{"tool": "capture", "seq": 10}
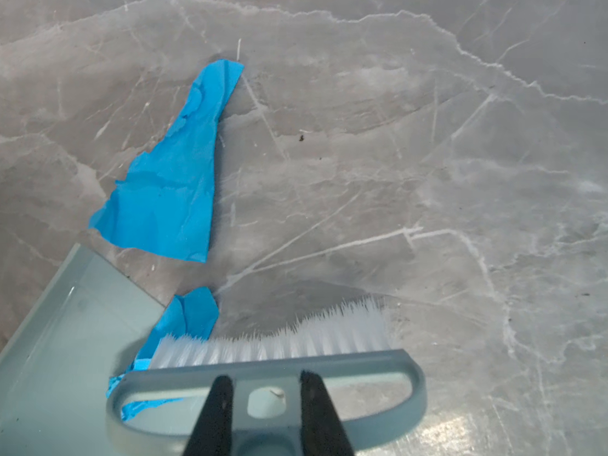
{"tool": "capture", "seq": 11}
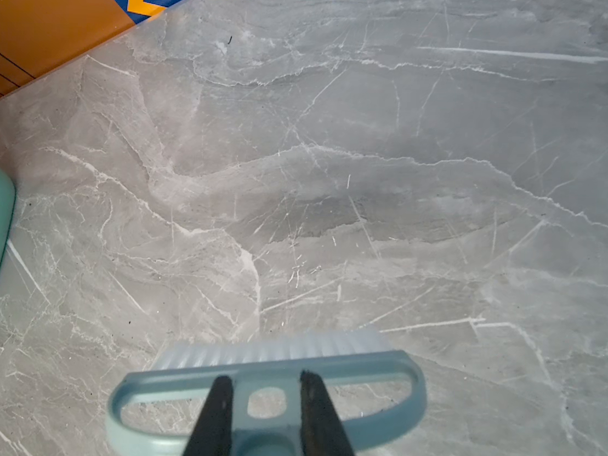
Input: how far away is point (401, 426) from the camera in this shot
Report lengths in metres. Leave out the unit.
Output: 0.106
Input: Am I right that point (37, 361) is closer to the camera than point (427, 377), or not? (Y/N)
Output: N.
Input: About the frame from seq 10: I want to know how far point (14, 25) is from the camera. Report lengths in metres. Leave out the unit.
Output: 0.189
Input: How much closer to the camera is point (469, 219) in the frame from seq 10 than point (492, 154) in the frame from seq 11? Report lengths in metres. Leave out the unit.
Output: 0.090
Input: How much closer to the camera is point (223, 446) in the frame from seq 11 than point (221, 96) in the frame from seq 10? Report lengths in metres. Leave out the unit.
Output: 0.112
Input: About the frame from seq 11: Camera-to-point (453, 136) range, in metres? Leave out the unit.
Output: 0.291
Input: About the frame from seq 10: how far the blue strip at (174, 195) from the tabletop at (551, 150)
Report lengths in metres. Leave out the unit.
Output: 0.188
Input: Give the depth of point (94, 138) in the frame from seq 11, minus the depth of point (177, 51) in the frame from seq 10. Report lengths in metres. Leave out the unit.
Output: 0.232
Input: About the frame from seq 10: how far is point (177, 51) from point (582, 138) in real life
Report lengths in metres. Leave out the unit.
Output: 0.210
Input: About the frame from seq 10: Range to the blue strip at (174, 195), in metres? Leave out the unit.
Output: 0.186
